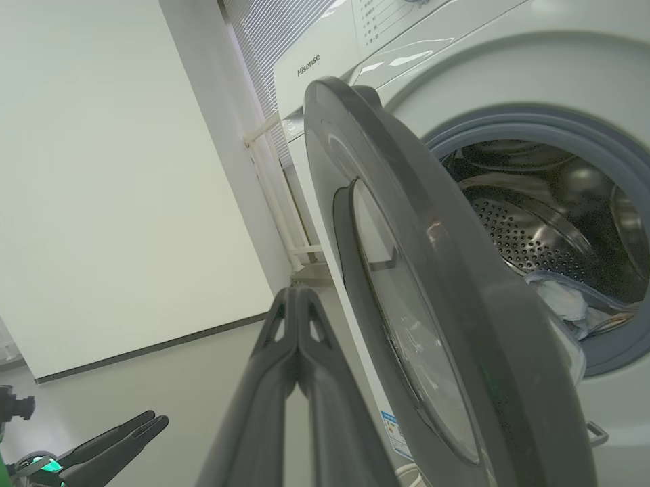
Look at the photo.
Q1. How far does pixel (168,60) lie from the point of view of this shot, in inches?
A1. Somewhere near 61.2 in.

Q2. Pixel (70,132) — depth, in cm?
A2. 166.4 cm or so.

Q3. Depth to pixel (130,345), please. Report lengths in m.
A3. Looks like 1.880 m.

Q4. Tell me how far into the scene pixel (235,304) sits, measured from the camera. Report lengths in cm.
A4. Roughly 173.7 cm from the viewpoint.

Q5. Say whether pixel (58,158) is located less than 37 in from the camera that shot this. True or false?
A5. false

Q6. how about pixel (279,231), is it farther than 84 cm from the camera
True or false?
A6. true

